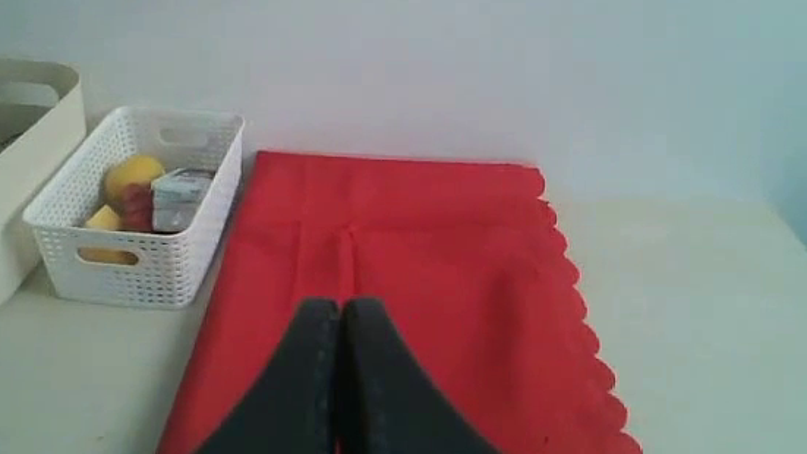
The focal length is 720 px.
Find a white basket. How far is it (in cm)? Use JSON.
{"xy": [194, 141], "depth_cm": 79.1}
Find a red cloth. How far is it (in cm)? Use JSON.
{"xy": [460, 245], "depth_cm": 69.2}
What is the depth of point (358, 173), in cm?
77.4
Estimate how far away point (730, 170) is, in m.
0.760
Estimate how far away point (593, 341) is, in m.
0.610
